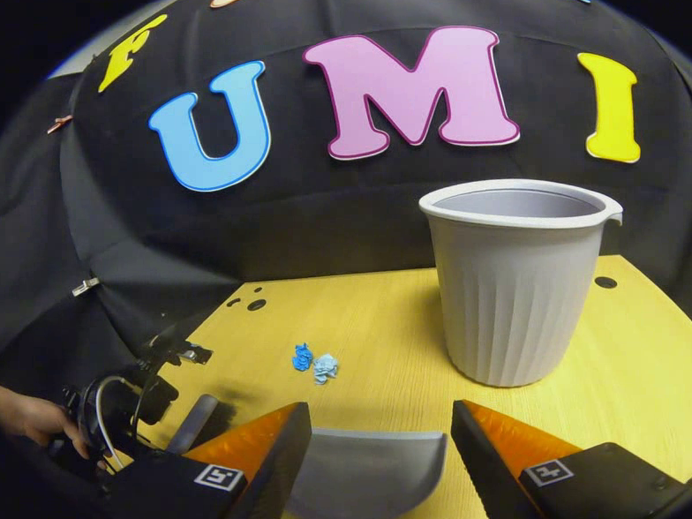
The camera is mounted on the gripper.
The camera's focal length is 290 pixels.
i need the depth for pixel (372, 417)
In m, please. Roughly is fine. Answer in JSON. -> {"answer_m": 0.30}
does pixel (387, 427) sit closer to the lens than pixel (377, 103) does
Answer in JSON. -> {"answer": true}
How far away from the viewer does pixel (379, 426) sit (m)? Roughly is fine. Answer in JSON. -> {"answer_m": 0.28}
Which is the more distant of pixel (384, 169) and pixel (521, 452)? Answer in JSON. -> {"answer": "pixel (384, 169)"}
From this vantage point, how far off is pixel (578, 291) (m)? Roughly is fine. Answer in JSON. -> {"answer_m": 0.22}
